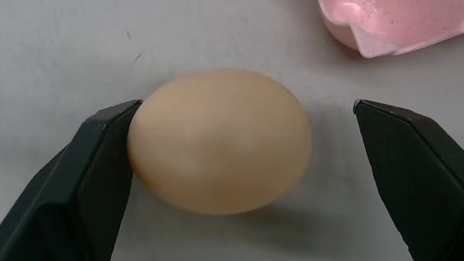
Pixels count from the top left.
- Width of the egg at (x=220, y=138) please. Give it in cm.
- 4.8 cm.
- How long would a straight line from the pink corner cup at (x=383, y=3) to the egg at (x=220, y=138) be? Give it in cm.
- 9.3 cm.
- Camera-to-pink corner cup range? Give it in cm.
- 12.5 cm.
